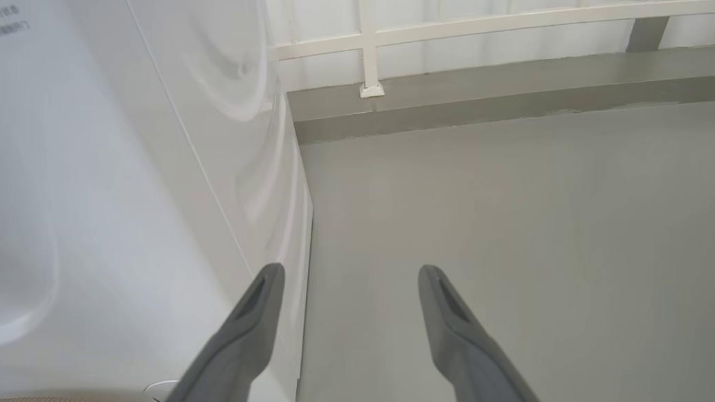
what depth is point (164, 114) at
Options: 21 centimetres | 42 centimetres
21 centimetres
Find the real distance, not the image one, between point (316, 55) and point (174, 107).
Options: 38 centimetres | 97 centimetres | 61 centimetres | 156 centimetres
97 centimetres
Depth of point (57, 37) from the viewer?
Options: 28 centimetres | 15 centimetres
15 centimetres
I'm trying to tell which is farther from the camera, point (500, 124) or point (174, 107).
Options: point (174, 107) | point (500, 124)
point (500, 124)
